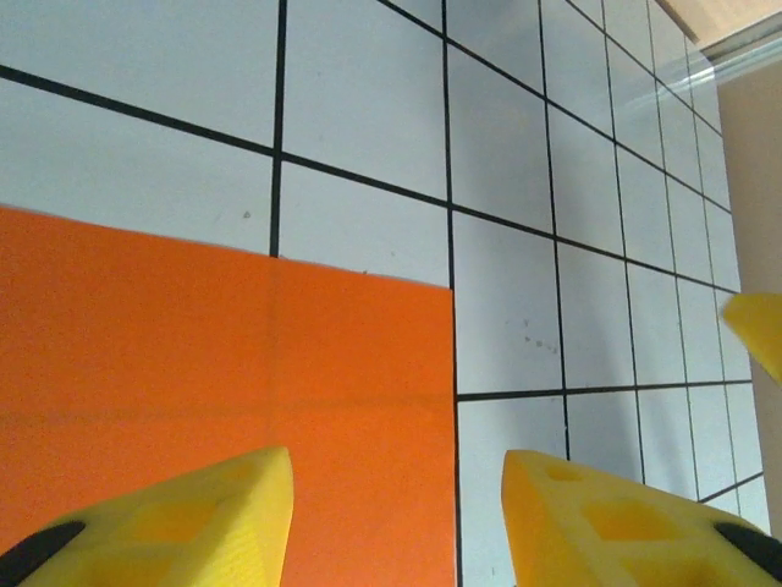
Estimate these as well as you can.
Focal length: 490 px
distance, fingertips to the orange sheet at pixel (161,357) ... 101 millimetres
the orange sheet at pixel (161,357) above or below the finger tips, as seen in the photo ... above
